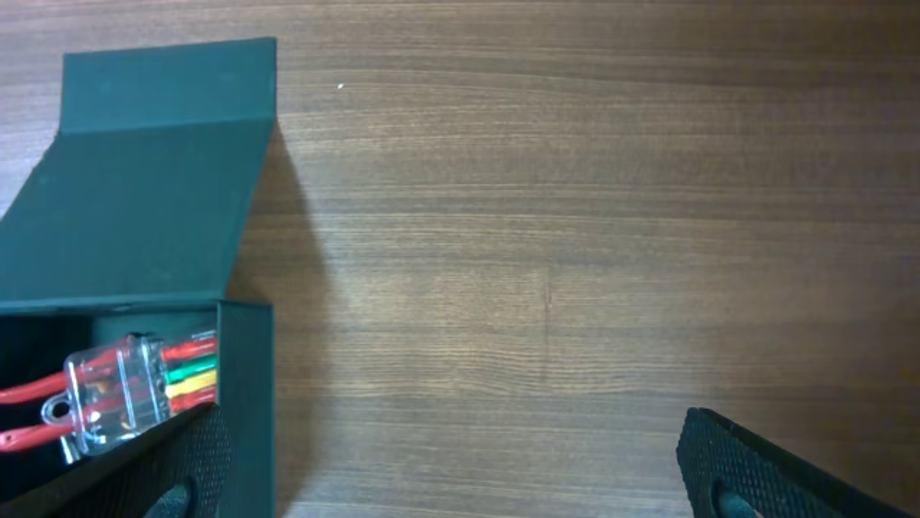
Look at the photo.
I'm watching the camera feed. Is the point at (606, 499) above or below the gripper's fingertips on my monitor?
Below
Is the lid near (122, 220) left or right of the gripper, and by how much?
Left by 25.7 centimetres
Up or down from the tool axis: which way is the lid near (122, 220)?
Down
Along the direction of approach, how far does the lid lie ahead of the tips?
26.1 centimetres
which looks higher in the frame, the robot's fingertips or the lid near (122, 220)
The lid near (122, 220)
